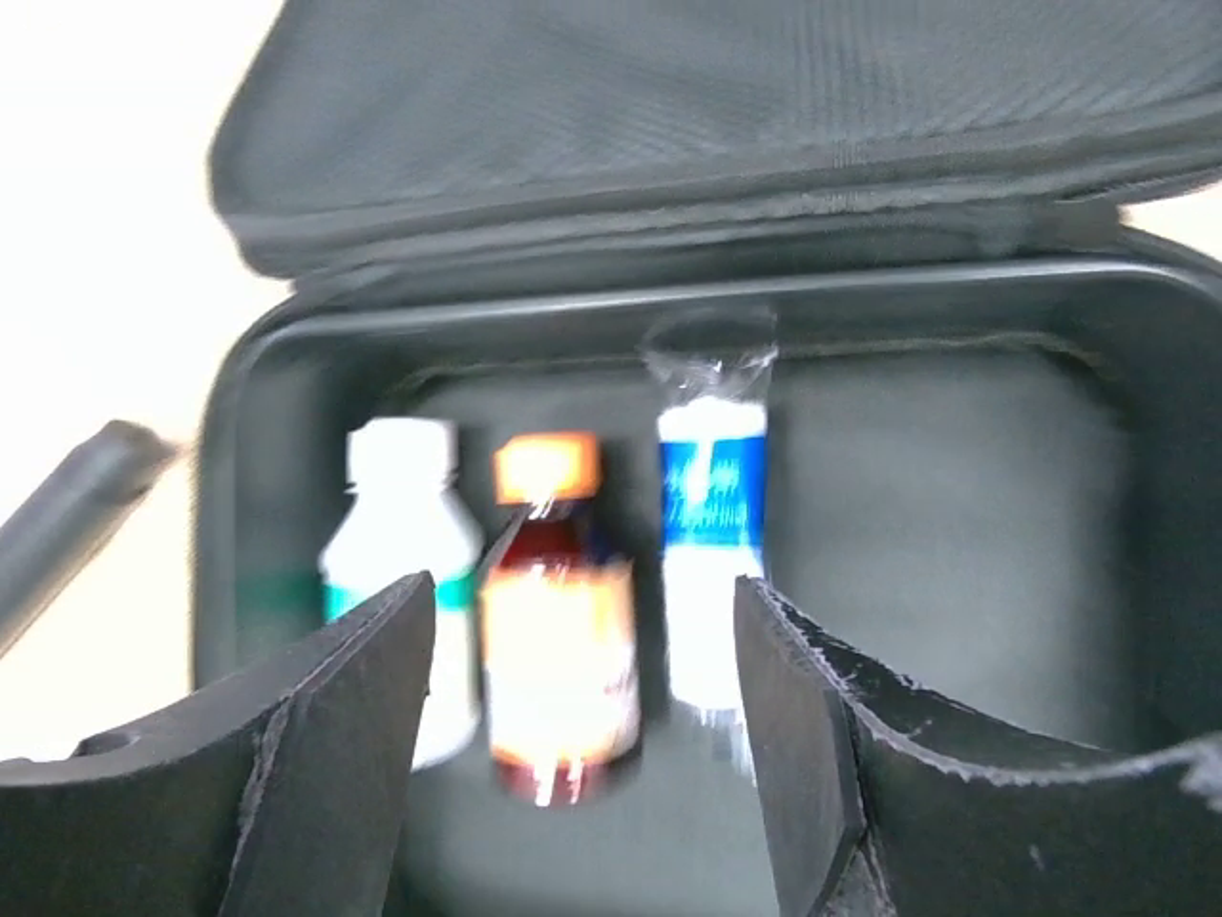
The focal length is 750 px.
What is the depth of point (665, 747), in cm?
24.3
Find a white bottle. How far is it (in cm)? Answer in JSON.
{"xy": [409, 524], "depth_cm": 22.5}
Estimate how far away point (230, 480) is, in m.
0.20
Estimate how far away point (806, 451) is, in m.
0.23
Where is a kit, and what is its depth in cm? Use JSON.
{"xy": [489, 190], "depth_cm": 15.9}
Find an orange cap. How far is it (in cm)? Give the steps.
Location: (541, 467)
Opposite edges: (495, 471), (597, 463)
Size in pixels = sqrt((597 - 495)^2 + (471 - 463)^2) = 102 px
True size: about 3.0 cm
Depth = focal length * true size / size in pixels = 750 * 3.0 / 102 = 22.1 cm
